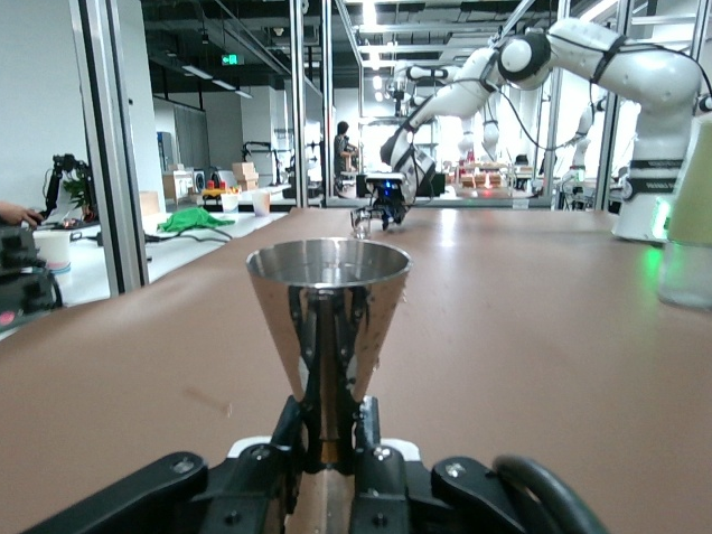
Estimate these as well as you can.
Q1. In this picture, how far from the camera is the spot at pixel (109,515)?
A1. about 9.1 cm

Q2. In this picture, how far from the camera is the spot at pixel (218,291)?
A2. about 65.1 cm

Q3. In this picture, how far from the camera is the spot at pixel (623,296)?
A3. about 61.0 cm

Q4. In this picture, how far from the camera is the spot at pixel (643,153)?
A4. about 98.8 cm

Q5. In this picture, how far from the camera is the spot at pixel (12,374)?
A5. about 39.4 cm

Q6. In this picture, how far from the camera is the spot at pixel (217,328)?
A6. about 50.3 cm

